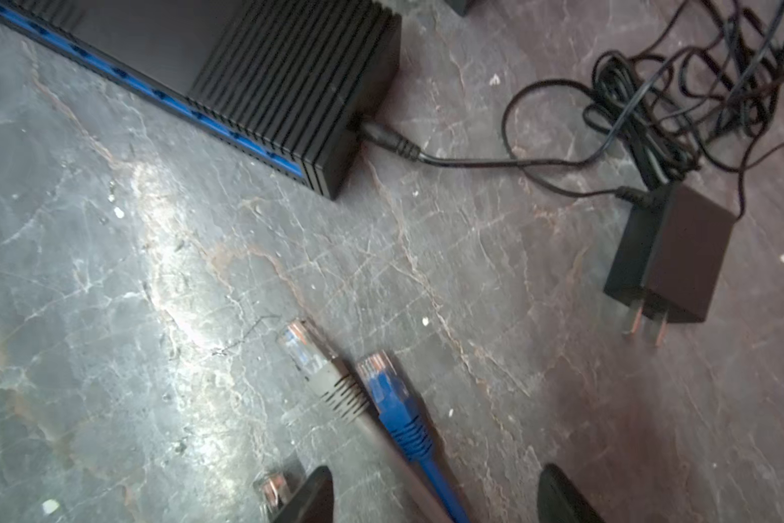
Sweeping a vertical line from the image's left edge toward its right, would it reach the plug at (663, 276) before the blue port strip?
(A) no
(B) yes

(A) no

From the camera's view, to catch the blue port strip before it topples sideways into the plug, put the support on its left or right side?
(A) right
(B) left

(A) right

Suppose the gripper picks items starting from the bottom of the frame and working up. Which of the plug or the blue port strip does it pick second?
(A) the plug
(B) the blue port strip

(B) the blue port strip

